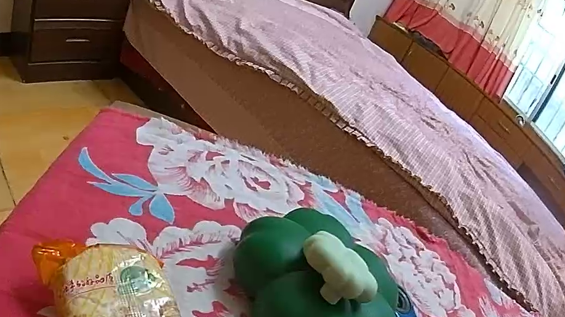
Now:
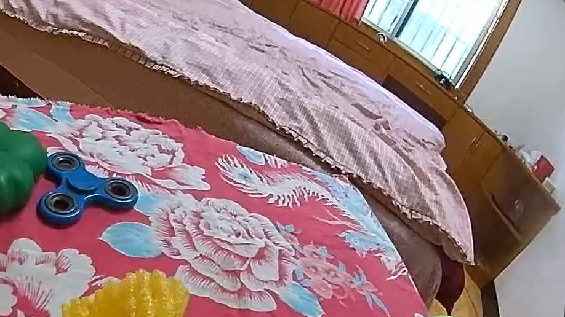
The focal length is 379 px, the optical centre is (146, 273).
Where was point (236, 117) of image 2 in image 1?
[422, 205]
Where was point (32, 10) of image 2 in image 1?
[212, 32]
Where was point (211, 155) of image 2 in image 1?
[474, 293]
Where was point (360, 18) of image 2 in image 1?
[502, 95]
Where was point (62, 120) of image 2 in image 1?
[362, 220]
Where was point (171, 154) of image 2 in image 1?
[452, 290]
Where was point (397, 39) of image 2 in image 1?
[534, 124]
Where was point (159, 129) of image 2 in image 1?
[436, 251]
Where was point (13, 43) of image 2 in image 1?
[186, 63]
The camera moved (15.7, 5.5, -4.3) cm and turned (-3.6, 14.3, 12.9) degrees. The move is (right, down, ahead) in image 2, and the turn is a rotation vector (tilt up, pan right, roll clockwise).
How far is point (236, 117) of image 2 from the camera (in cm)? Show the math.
Same point in image 1: (422, 205)
Lens distortion: too large to triangulate
Estimated depth ≈ 76.8 cm
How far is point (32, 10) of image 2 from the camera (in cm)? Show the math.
Same point in image 1: (212, 32)
Lens distortion: too large to triangulate
Estimated depth ≈ 97.5 cm
